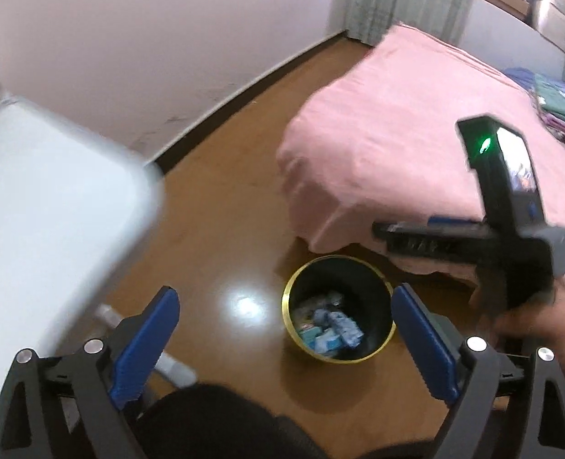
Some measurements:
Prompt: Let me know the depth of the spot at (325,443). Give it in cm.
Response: 56.7 cm

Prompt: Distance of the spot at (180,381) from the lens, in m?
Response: 0.602 m

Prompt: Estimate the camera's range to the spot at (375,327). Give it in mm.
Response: 615 mm

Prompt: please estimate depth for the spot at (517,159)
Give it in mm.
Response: 131 mm

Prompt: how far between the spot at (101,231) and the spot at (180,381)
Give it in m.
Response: 0.625 m

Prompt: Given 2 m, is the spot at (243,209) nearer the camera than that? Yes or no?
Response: Yes

